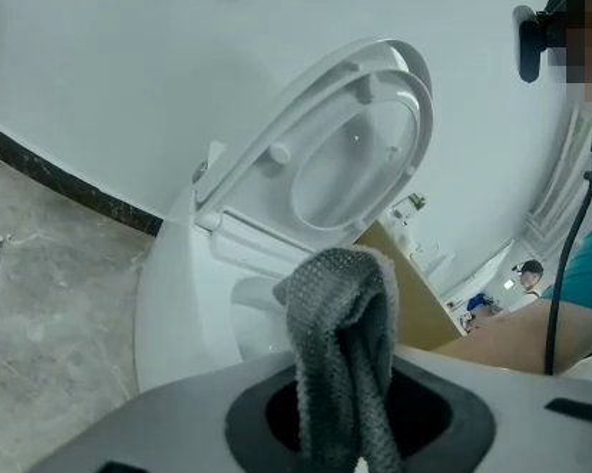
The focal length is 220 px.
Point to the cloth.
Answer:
(343, 344)

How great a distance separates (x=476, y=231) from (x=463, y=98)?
157.7cm

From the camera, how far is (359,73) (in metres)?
0.26

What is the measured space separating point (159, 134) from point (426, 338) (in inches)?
33.40

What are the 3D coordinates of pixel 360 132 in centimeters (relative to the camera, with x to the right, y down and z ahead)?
(12.9, -22.4, 41.9)

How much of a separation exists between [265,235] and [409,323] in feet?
1.17

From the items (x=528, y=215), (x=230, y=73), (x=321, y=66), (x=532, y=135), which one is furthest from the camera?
(x=528, y=215)

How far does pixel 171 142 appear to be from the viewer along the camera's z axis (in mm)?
577

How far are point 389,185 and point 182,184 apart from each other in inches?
24.26

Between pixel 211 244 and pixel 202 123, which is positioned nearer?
pixel 211 244

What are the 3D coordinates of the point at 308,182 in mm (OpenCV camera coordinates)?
(26, -116, 461)

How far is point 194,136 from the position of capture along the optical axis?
585mm

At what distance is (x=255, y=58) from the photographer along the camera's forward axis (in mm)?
491

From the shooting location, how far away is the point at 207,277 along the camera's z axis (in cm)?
30.2

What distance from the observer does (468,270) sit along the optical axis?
254.1cm

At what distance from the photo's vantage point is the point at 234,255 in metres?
0.36

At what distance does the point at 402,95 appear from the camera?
307 millimetres

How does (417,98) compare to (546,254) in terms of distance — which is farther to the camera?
(546,254)
